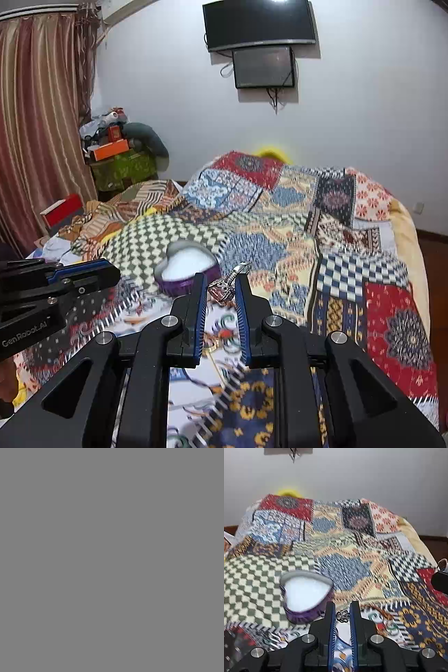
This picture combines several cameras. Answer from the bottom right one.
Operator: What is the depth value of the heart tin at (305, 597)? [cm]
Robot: 27.9 cm
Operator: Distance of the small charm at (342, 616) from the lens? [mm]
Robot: 246 mm
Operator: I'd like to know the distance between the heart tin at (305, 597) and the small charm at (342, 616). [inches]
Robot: 2.9 in
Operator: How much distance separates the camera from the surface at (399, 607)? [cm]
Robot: 26.5 cm
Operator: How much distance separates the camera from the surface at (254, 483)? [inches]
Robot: 48.1 in
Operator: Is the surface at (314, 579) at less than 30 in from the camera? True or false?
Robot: true
